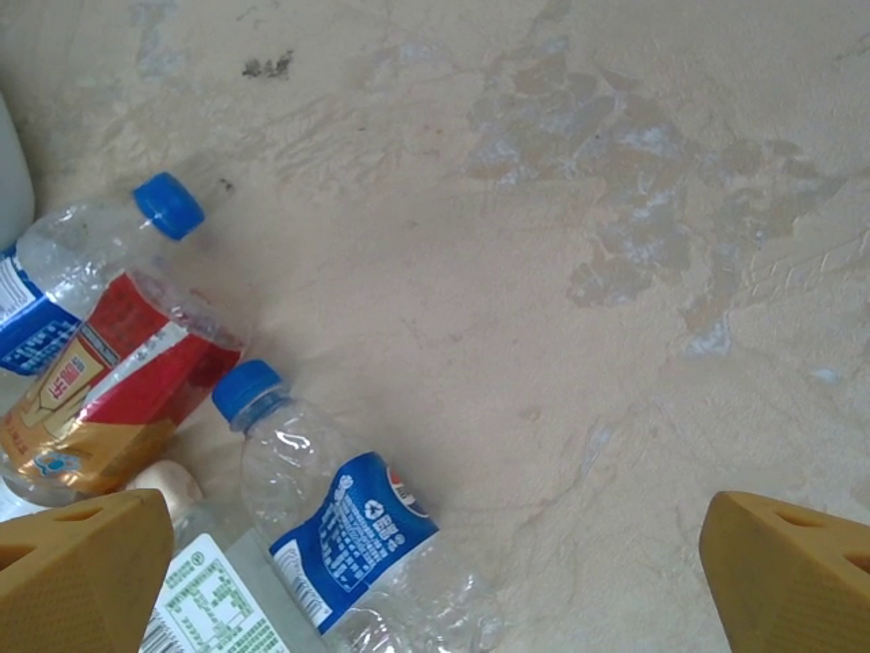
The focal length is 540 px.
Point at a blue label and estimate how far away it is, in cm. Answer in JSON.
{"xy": [370, 523], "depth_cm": 19.8}
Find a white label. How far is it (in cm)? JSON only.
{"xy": [207, 612], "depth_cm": 20.9}
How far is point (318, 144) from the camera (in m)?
0.29
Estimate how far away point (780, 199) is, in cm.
24.5
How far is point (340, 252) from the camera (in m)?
0.28
